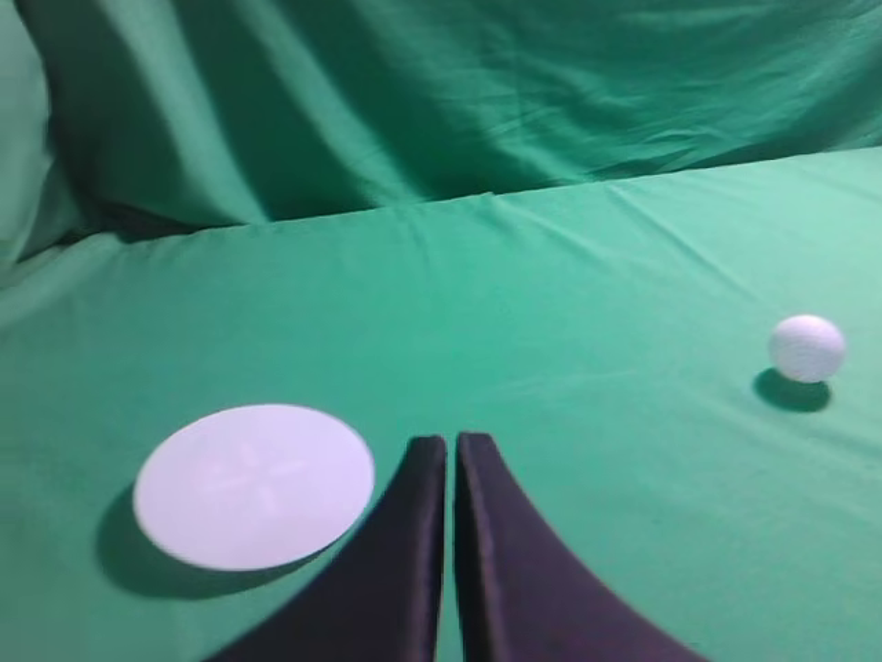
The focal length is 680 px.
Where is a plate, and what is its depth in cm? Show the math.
Position in the image: (255, 483)
Edges: (134, 487), (372, 487)
Apparent size = 372 - 134 = 238 px
Actual size ≈ 11.9 cm
Distance = focal length × actual size / apparent size = 680 × 11.9 / 238 = 34.0 cm
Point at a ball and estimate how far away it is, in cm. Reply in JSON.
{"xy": [806, 346], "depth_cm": 39.5}
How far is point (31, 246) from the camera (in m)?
0.630
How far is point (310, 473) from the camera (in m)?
0.361
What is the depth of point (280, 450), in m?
0.376
